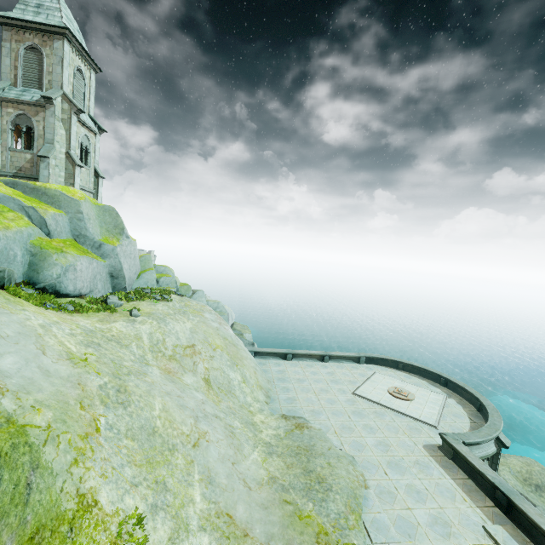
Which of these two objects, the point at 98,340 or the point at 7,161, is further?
the point at 7,161

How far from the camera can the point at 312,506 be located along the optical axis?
10.6m

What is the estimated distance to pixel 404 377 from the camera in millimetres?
24891

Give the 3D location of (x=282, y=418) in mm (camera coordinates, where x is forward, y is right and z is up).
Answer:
(16734, 601, -8969)

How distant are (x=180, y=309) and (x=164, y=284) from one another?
5900mm

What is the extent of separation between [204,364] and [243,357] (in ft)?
13.7

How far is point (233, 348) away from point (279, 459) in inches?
350

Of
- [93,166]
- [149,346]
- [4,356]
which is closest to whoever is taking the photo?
[4,356]

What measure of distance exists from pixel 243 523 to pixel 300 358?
17381 mm

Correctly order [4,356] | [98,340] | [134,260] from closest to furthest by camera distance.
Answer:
[4,356] → [98,340] → [134,260]

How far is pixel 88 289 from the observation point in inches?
712

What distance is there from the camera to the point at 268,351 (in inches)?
1018

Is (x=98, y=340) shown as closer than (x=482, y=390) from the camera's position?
Yes

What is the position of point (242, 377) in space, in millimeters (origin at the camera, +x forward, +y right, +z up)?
(18734, -2078, -7230)

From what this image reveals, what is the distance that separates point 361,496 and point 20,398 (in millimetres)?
13154

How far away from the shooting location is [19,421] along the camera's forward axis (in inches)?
282

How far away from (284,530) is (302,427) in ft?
20.9

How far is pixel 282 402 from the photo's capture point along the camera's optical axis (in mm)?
18844

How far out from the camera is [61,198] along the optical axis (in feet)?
61.5

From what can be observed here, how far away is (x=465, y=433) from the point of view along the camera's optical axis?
15.8 m

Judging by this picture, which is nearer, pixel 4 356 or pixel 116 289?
pixel 4 356

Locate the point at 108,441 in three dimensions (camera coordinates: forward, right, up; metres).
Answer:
(8.72, -5.24, -5.41)

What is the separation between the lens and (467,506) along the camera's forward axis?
39.4 ft
